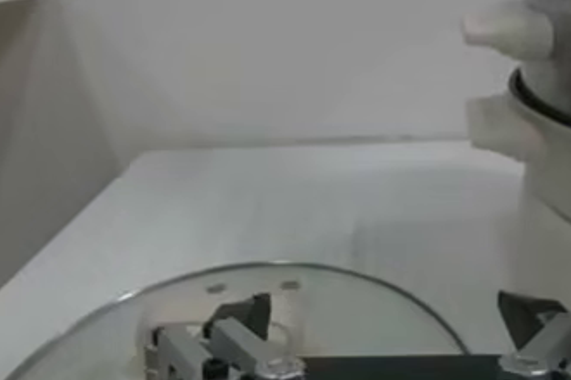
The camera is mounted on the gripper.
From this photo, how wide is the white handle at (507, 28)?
Looks like 0.048 m.
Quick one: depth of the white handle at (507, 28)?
About 0.308 m from the camera.
